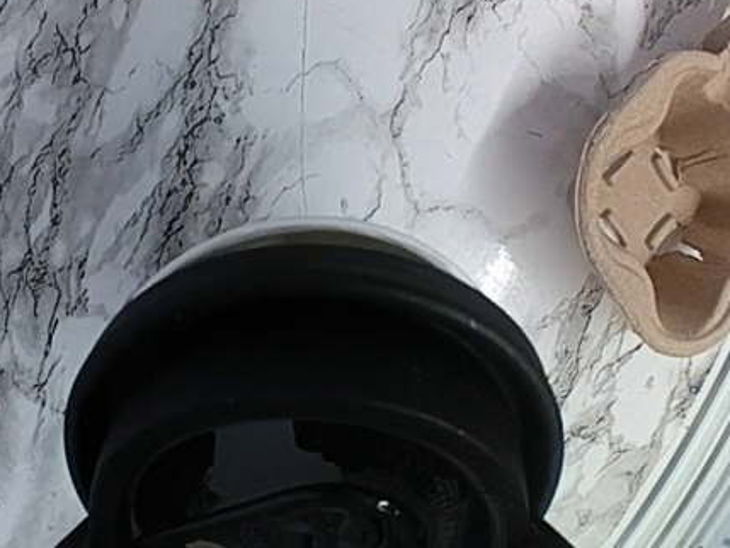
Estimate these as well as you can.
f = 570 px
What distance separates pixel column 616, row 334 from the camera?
24.2 centimeters.
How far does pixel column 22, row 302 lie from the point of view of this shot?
Looks like 19.6 centimeters.
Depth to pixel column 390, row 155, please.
Somewhere near 21.2 centimeters.
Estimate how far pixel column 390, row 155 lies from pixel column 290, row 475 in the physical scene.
My estimate is 15.3 centimeters.
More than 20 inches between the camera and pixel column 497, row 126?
No
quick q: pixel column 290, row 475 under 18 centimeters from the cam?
Yes
